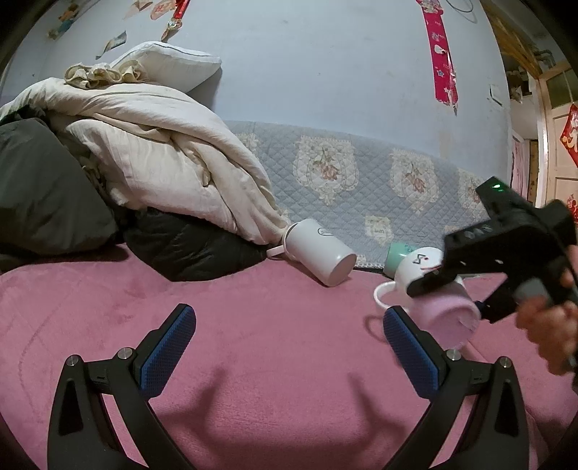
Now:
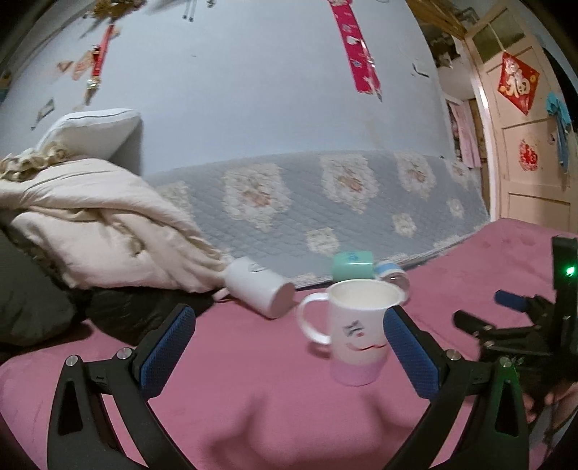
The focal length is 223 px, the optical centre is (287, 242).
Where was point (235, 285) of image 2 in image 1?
[298, 244]
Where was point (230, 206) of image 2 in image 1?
[298, 170]
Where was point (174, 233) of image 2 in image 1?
[248, 176]
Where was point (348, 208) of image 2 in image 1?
[408, 205]
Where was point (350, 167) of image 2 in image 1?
[418, 167]
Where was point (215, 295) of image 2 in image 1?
[269, 251]
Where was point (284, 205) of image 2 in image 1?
[350, 184]
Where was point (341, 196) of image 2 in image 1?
[404, 191]
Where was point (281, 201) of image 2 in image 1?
[349, 179]
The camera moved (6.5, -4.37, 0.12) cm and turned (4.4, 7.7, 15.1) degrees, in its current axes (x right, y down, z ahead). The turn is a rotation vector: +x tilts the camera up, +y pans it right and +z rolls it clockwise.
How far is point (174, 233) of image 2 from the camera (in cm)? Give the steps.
In image 1: (248, 176)
Lens distortion: too large to triangulate
Depth ≈ 38.6 cm
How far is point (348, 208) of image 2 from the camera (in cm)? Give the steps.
In image 1: (408, 205)
Lens distortion: too large to triangulate
Depth ≈ 65.0 cm
